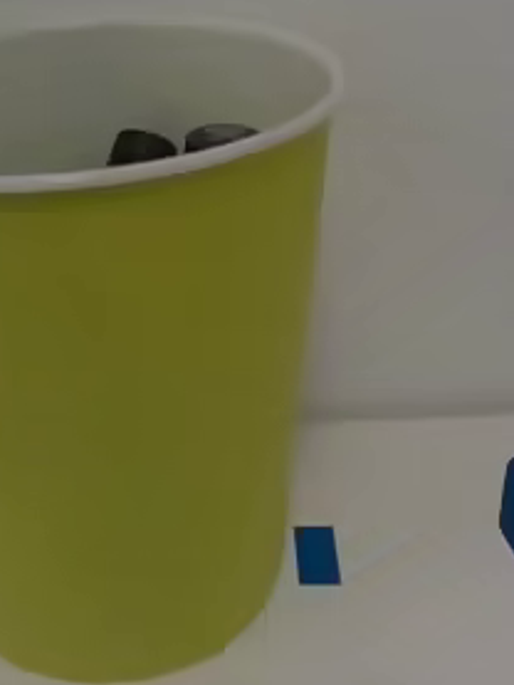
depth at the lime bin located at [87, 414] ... 323 mm
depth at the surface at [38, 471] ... 339 mm
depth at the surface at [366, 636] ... 431 mm
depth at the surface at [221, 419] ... 347 mm
